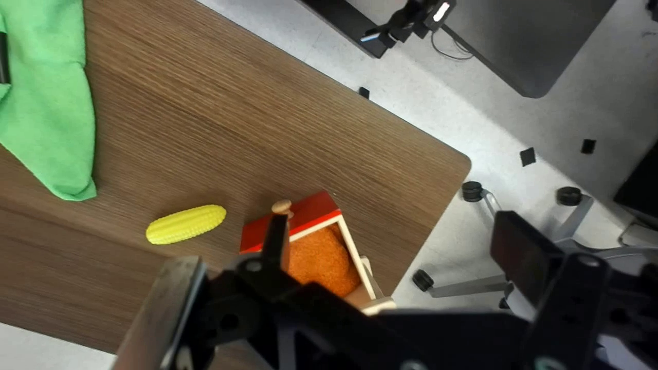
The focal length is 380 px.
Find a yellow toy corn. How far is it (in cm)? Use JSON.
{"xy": [183, 225], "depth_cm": 43.8}
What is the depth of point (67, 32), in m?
0.40
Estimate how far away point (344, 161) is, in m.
0.47
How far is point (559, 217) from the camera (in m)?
1.49
